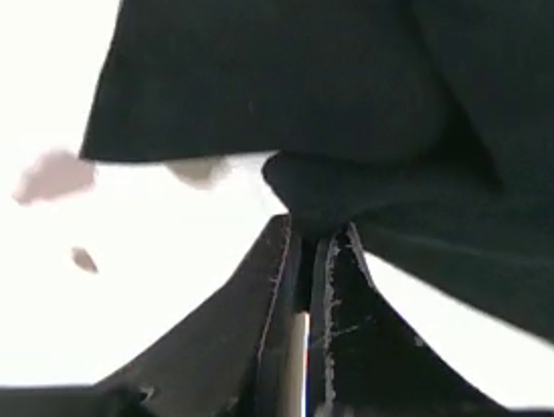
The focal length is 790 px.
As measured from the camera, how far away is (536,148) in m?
0.174

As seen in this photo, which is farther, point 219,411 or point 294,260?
point 294,260

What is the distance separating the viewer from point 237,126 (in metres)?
0.188

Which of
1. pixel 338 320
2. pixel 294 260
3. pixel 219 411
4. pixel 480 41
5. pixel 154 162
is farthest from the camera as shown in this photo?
pixel 154 162

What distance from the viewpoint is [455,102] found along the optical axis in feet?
0.573

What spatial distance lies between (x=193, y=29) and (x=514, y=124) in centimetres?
7.7

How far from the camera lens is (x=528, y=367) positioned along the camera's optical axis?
0.688ft

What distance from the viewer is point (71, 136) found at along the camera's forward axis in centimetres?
19.5

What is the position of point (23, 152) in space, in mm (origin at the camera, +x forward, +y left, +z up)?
(197, 61, 14)

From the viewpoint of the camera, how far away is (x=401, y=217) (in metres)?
0.180

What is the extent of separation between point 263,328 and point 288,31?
3.89 inches

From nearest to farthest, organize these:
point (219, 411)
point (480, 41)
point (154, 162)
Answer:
point (219, 411) < point (480, 41) < point (154, 162)

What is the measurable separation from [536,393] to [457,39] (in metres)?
0.101

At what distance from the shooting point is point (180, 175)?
0.197 m

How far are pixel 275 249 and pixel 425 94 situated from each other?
6.8 cm

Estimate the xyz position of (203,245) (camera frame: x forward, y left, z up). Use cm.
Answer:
(20.3, 1.8, -0.9)

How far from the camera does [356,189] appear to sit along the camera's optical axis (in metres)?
0.177

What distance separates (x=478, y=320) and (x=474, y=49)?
7.3cm

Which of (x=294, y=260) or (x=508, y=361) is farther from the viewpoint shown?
(x=508, y=361)

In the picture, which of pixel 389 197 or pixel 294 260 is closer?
pixel 294 260

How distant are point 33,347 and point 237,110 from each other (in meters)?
0.084

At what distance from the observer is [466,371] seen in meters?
0.211

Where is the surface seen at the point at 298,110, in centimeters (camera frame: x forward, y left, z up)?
(18.2, -0.5, 2.3)
